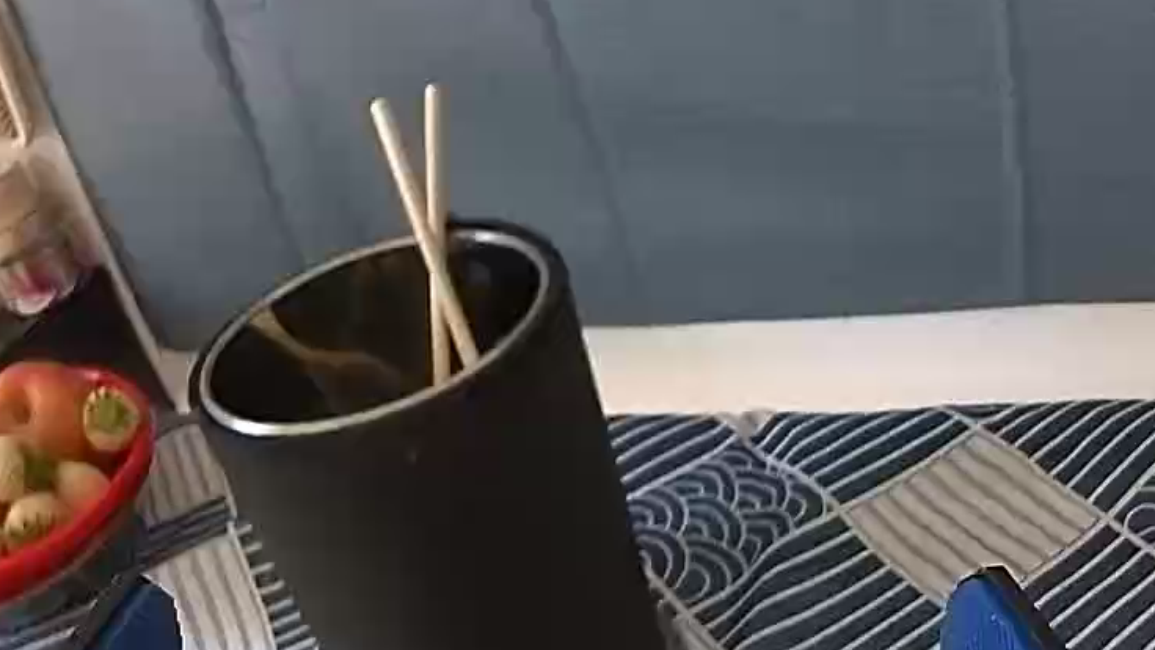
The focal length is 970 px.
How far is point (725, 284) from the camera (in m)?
0.49
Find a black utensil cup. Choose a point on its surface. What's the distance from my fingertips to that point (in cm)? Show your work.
Where the fingertips would meet: pixel (555, 579), depth ~ 12.9 cm
Black utensil cup: pixel (449, 526), depth ~ 22.7 cm
Forward = object depth - fingertip depth = 22.7 - 12.9 = 9.8 cm
Right of the fingertips ~ -2.5 cm
Down from the fingertips ~ 1.4 cm
Total distance = sqrt(forward**2 + right**2 + down**2) = sqrt(9.8**2 + (-2.5)**2 + 1.4**2) = 10.2 cm
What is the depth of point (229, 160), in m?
0.56
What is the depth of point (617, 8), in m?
0.42
